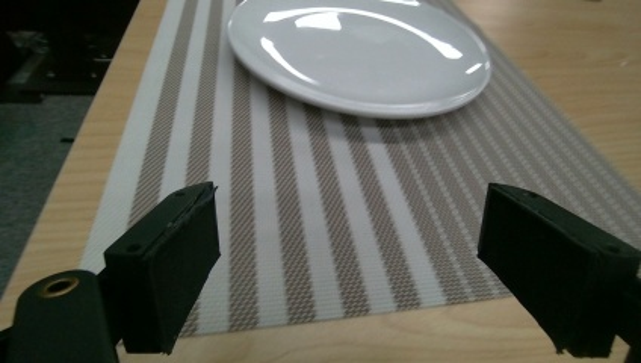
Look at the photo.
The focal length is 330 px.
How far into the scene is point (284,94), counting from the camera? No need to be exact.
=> 221mm
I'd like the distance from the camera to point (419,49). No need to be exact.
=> 278mm
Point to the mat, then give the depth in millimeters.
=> (333,227), 158mm
